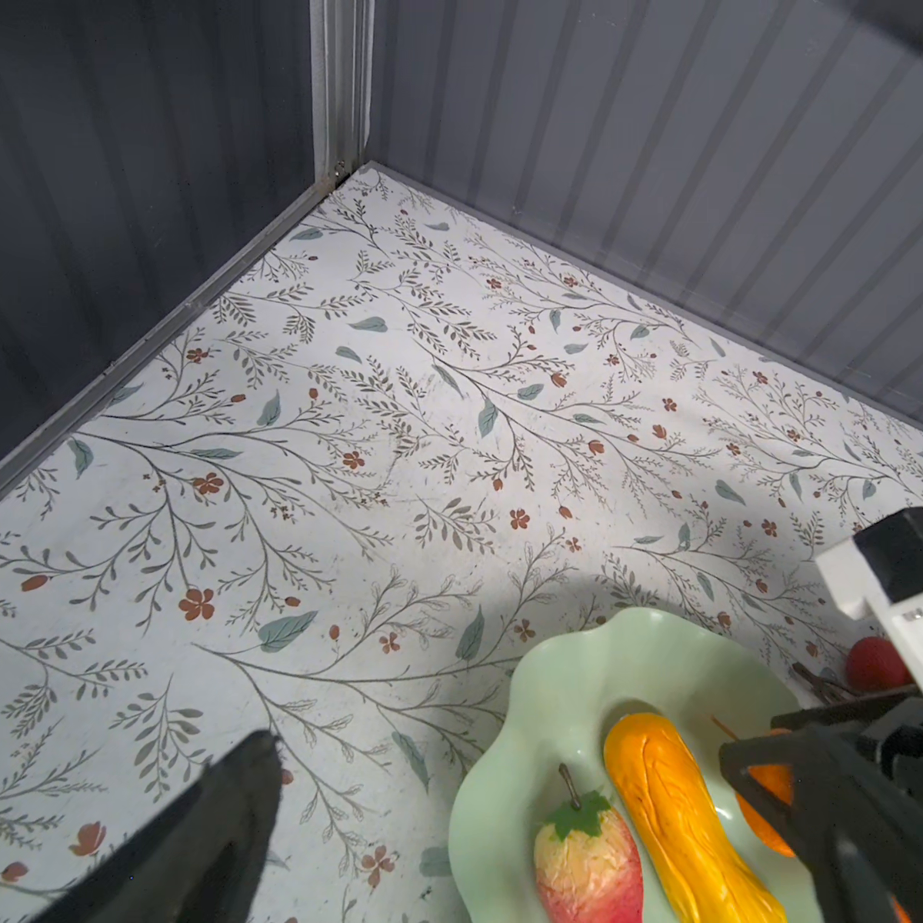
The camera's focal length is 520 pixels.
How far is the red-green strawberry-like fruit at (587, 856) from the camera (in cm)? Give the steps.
Actual size ≈ 5.0 cm
Opposite edges: (534, 856), (638, 856)
Size in the image = 638 - 534 = 104 px
Distance from the camera = focal length * actual size / size in the image = 520 * 5.0 / 104 = 25.0 cm
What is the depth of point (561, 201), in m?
0.601
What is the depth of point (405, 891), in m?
0.257
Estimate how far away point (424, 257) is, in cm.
52.1
